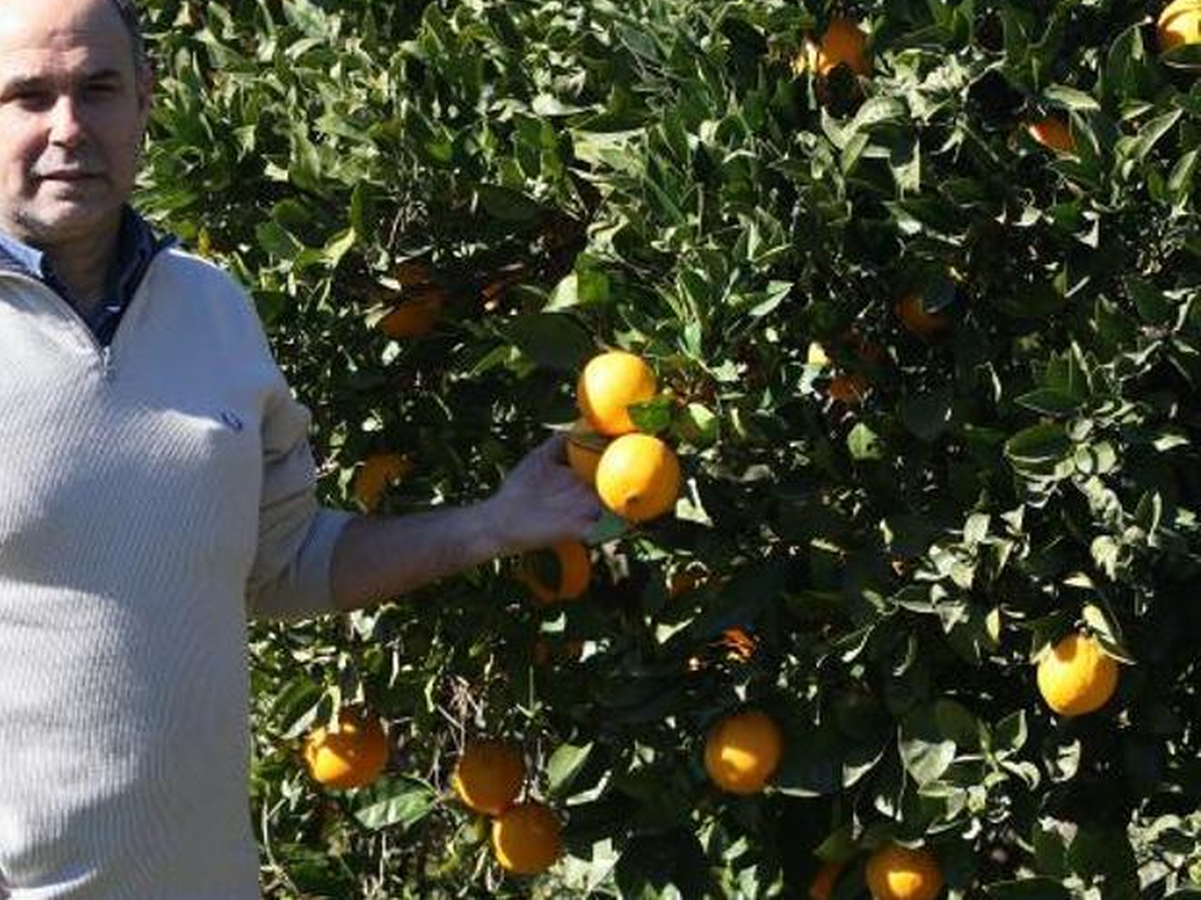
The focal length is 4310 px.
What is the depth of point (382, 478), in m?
4.713
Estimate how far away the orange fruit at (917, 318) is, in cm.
414.5
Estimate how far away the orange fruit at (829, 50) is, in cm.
413.0
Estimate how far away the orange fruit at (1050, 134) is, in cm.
401.0
